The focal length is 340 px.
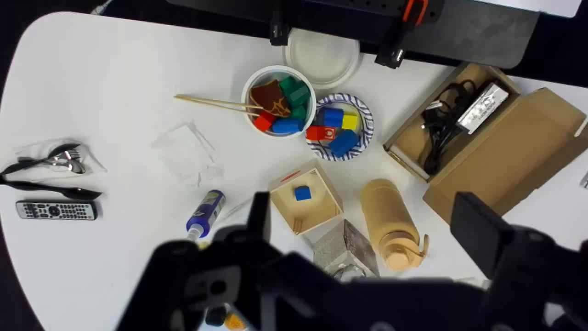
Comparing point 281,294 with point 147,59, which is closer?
point 281,294

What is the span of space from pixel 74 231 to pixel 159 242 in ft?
0.769

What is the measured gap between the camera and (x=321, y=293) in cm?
8.3

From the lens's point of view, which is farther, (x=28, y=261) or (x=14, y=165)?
(x=28, y=261)

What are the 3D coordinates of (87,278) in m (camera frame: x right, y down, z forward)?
(-0.599, 0.318, 0.965)

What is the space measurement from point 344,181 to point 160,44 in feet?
1.666

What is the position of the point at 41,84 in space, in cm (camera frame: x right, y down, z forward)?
(-58.1, -18.7, 76.8)

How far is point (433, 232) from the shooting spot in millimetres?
838

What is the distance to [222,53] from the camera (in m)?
0.716

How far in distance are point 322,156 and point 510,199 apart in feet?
1.375

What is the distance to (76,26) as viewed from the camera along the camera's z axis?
0.716 m

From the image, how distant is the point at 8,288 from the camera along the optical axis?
63.72 inches

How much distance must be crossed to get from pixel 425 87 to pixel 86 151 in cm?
80.1

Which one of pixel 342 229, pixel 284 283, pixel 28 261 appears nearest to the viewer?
pixel 284 283

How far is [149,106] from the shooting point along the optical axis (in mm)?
769

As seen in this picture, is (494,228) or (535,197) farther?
(535,197)

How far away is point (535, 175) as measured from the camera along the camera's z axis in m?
0.711

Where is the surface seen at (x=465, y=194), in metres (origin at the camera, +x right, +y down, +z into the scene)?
(0.076, 0.012, 0.151)

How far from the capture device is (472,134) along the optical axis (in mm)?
734

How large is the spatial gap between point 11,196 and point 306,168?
778 millimetres

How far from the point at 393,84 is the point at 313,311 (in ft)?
2.302

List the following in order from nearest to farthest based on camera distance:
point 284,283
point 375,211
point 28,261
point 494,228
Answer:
1. point 284,283
2. point 494,228
3. point 375,211
4. point 28,261

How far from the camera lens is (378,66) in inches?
27.79
